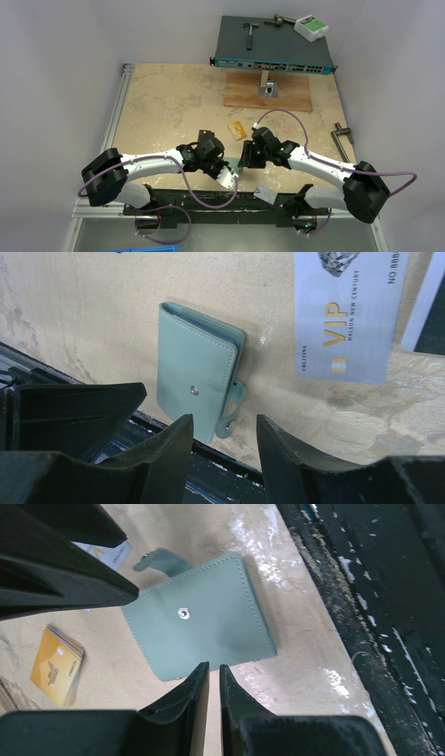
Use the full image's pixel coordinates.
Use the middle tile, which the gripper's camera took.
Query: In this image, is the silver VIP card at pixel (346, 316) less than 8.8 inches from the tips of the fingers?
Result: yes
